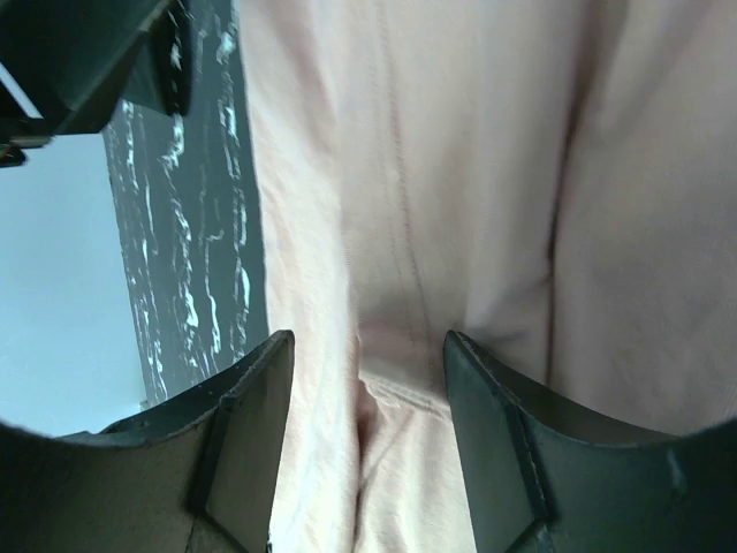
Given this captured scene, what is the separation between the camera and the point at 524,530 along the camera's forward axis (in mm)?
74

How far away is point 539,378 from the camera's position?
0.412 feet

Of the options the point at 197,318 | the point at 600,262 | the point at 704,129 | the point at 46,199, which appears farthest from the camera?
the point at 46,199

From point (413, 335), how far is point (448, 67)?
8.1cm

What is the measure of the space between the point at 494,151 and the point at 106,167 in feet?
1.864

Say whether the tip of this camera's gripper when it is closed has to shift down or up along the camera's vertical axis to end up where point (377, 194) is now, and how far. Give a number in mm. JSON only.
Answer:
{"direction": "up", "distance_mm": 47}

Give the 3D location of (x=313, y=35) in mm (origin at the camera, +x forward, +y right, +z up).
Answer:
(157, -21, 86)

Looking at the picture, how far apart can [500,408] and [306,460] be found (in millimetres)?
175

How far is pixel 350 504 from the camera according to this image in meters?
0.206

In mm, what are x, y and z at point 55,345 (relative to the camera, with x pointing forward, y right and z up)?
(599, -426, -85)

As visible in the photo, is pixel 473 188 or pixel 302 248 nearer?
pixel 473 188

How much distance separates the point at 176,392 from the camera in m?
0.511

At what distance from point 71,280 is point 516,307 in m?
0.624

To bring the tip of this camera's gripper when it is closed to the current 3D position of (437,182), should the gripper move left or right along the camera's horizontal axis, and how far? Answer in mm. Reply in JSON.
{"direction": "right", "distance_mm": 20}

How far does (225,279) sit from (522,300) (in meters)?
0.241

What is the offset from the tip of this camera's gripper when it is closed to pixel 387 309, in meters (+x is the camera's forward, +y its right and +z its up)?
(0.002, 0.007, 0.010)

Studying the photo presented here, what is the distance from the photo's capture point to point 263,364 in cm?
11.1

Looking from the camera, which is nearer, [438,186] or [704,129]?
[704,129]

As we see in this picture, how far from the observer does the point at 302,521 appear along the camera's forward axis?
25.3cm

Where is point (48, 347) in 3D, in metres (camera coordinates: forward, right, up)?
(0.595, -0.433, -0.088)

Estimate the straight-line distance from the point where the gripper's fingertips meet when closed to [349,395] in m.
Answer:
0.042

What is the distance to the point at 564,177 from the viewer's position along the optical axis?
110mm

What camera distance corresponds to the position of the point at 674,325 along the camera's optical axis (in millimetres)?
99

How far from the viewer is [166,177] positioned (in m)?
0.365

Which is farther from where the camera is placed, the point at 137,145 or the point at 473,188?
the point at 137,145

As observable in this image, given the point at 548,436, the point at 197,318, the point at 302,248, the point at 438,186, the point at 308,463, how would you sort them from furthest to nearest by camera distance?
1. the point at 197,318
2. the point at 308,463
3. the point at 302,248
4. the point at 438,186
5. the point at 548,436

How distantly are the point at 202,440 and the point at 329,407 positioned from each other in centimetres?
13.5
